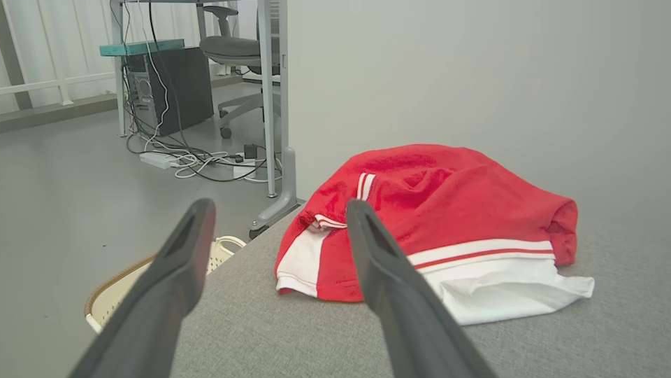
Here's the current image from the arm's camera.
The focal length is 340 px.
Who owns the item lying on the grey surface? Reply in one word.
Unknown

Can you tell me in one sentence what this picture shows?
A red and white garment lies crumpled on a grey surface in front of two dark gripper fingers, with an office chair, a black computer tower and tangled cables in the background.

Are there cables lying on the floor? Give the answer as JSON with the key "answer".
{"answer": "yes"}

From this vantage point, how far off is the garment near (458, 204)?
Maybe 33.4 cm.

